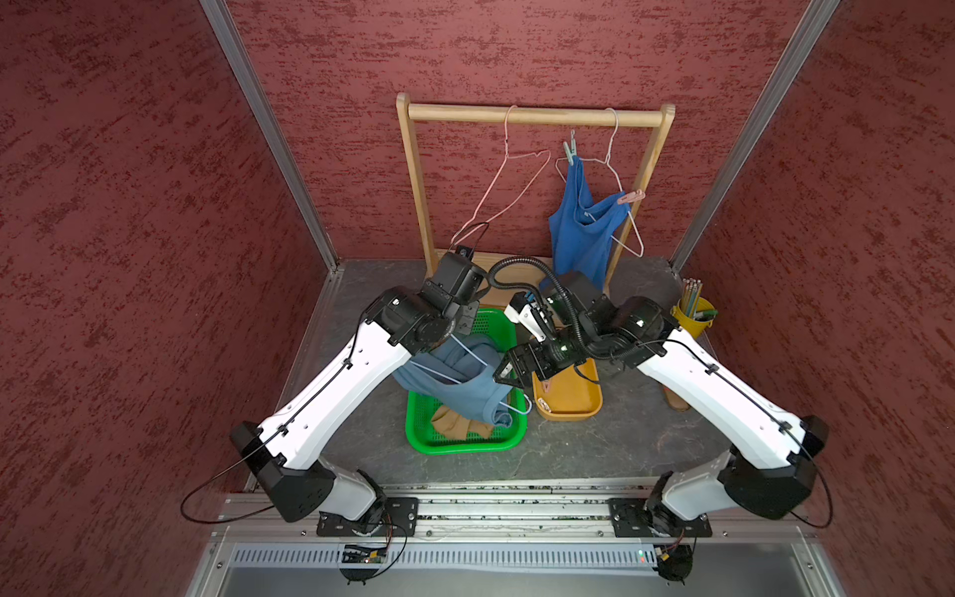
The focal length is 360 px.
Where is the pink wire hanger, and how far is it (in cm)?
(547, 151), 94.6 cm
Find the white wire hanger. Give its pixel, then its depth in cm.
(640, 254), 74.4 cm
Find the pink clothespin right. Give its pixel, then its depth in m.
(636, 196), 0.729 m
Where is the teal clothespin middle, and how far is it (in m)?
(571, 154), 0.867 m
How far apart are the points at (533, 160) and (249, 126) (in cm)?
69.6
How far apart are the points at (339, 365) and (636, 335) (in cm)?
36.0
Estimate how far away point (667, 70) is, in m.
0.804
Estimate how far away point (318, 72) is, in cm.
81.5
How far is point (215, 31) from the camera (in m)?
0.731
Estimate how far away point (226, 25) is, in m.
0.729
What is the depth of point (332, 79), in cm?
82.4
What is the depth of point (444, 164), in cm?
98.2
